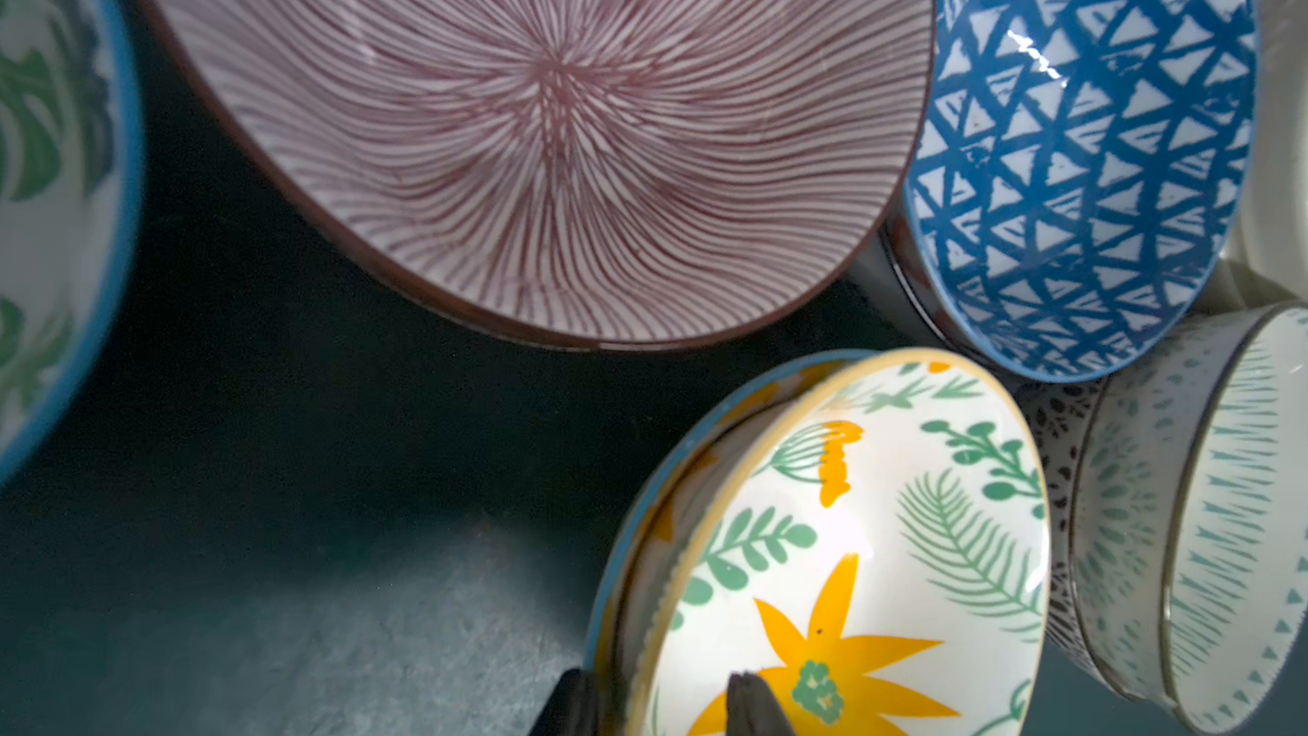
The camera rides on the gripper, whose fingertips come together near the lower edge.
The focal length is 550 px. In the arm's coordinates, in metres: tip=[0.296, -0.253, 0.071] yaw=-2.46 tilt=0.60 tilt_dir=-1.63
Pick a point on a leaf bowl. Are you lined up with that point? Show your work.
Leaf bowl: pixel (13, 124)
Going straight down, the gripper lands at: (572, 579)
Error right in the image ≈ -0.099 m
Error up in the image ≈ 0.093 m
Image right, in the arm's axes = (cos(yaw), sin(yaw)) = (cos(-2.46), sin(-2.46)) = (-0.777, -0.630)
Image up, in the arm's axes = (-sin(yaw), cos(yaw)) = (0.630, -0.777)
Move = error right * image right + error up * image up = -0.099 * (-0.777, -0.630) + 0.093 * (0.630, -0.777) = (0.136, -0.010) m
New position = tip + move = (0.296, -0.253) + (0.136, -0.010) = (0.432, -0.263) m
Distance to move = sqrt(0.136^2 + (-0.010)^2) = 0.136 m
Lined up (within 0.02 m)? 0.136 >= 0.02, so no
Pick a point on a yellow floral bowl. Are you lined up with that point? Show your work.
Yellow floral bowl: pixel (857, 580)
Going straight down, the gripper lands at: (572, 579)
Error right in the image ≈ 0.070 m
Error up in the image ≈ 0.000 m
Image right, in the arm's axes = (cos(yaw), sin(yaw)) = (cos(-2.46), sin(-2.46)) = (-0.777, -0.630)
Image up, in the arm's axes = (-sin(yaw), cos(yaw)) = (0.630, -0.777)
Move = error right * image right + error up * image up = 0.070 * (-0.777, -0.630) + 0.000 * (0.630, -0.777) = (-0.054, -0.044) m
New position = tip + move = (0.296, -0.253) + (-0.054, -0.044) = (0.242, -0.297) m
Distance to move = sqrt((-0.054)^2 + (-0.044)^2) = 0.070 m
Lined up (within 0.02 m)? 0.070 >= 0.02, so no
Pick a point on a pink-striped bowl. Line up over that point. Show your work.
Pink-striped bowl: pixel (589, 121)
Going straight down, the gripper lands at: (572, 579)
Error right in the image ≈ -0.002 m
Error up in the image ≈ 0.104 m
Image right, in the arm's axes = (cos(yaw), sin(yaw)) = (cos(-2.46), sin(-2.46)) = (-0.777, -0.630)
Image up, in the arm's axes = (-sin(yaw), cos(yaw)) = (0.630, -0.777)
Move = error right * image right + error up * image up = -0.002 * (-0.777, -0.630) + 0.104 * (0.630, -0.777) = (0.067, -0.080) m
New position = tip + move = (0.296, -0.253) + (0.067, -0.080) = (0.363, -0.333) m
Distance to move = sqrt(0.067^2 + (-0.080)^2) = 0.104 m
Lined up before the move (within 0.02 m)? 0.104 >= 0.02, so no
